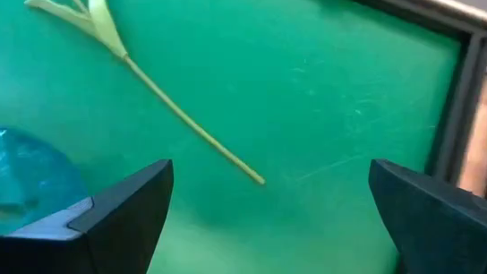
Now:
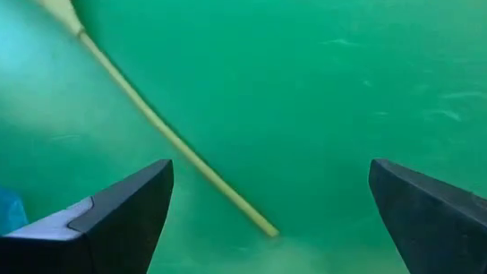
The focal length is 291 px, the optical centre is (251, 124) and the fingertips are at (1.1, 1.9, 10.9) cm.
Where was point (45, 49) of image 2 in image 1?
[94, 65]
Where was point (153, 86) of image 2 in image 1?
[178, 91]
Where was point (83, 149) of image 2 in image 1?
[128, 134]
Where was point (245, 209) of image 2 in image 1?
[242, 166]
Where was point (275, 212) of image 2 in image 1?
[262, 168]
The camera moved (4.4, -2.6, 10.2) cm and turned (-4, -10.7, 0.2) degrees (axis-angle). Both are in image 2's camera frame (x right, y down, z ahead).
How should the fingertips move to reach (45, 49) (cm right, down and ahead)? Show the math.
Match in image 1: (94, 65)
Lens distortion: small
With the camera's turn undone = (94, 65) rotated by (4, 10.7, -0.2) degrees = (156, 49)
Disparity in x = 156 − 45 = 111 px
Pixels from centre = 156 − 251 = -95 px
Depth = (focal length × move right − pixels from centre × move ahead) / disparity = (291 × 4.4 − (-95) × 10.2) / 111 = (1280.4 − (-969)) / 111 = 2249.4 / 111 = 20.3 cm
Right of the camera ≈ -14.6 cm
Down from the camera ≈ -5.3 cm
From the fingertips = (right, down, depth) − fingertips = (-14.6, -5.3, 20.3) − (1.1, 1.9, 10.9) = (-15.7, -7.2, 9.4) cm
Is that point where the fingertips would close? no
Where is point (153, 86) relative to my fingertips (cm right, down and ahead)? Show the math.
Match in image 1: (178, 91)
Lens distortion: small
With the camera's turn undone = (178, 91) rotated by (4, 10.7, -0.2) degrees = (233, 72)
Disparity in x = 233 − 153 = 80 px
Pixels from centre = 233 − 251 = -18 px
Depth = (focal length × move right − pixels from centre × move ahead) / disparity = (291 × 4.4 − (-18) × 10.2) / 80 = (1280.4 − (-183.6)) / 80 = 1464 / 80 = 18.3 cm
Right of the camera = (x − centre x) × depth / focal length = (153 − 251) × 18.3 / 291 = -6.2 cm
Down from the camera = (y − centre y) × depth / focal length = (86 − 124) × 18.3 / 291 = -2.4 cm
From the fingertips = (right, down, depth) − fingertips = (-6.2, -2.4, 18.3) − (1.1, 1.9, 10.9) = (-7.3, -4.3, 7.4) cm
Is that point where the fingertips would close? no
